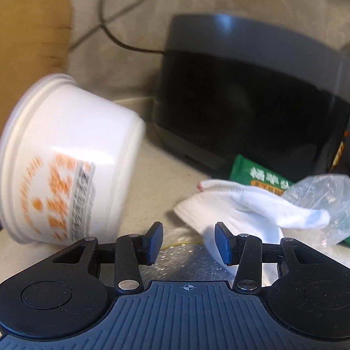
Input: The green wrapper at 256,175: more than 100 mm from the lens or not?
Output: Yes.
Input: The white glove at 252,207 further away than the spot at pixel 65,216?
Output: Yes.
Input: Find out if the tipped white cup at 66,161 is farther than 64 mm from the camera
Output: Yes.
Input: how about the spot at pixel 214,47, is it farther than 100 mm from the camera
Output: Yes.
Input: need distance the tipped white cup at 66,161 to the green wrapper at 256,175
Output: Looks like 175 mm.
Input: distance from camera to the spot at pixel 141,228?
Output: I'd estimate 195 mm.
